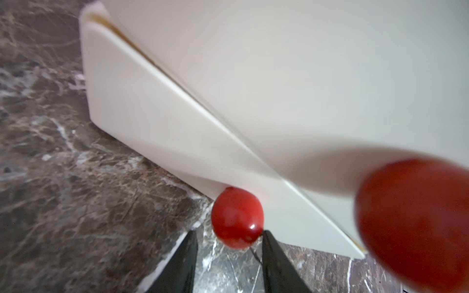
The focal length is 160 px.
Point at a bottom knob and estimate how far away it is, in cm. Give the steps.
Location: (237, 218)
Edges: (216, 199), (259, 236)
Apparent size = sqrt((259 - 216)^2 + (236 - 199)^2) = 57 px
Real size ≈ 3.0 cm
Depth = focal length * real size / apparent size = 160 * 3.0 / 57 = 8.4 cm
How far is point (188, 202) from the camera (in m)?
0.119
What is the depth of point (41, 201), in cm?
7.7
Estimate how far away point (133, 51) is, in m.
0.051
